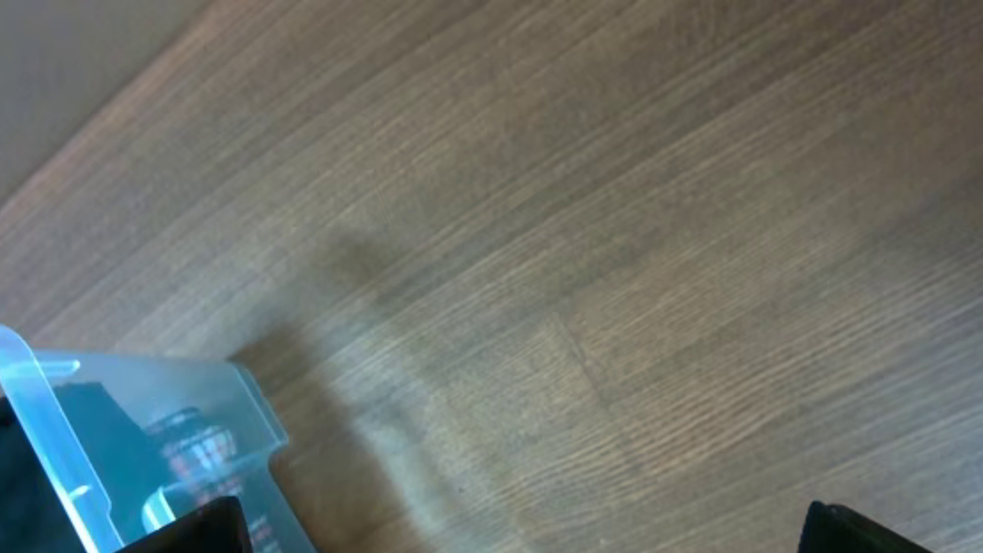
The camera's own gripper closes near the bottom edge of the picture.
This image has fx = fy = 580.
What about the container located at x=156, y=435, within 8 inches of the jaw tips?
Nope.

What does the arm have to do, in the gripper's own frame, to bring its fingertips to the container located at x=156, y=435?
Left 7.7 inches; down 4.1 inches; forward 6.6 inches.

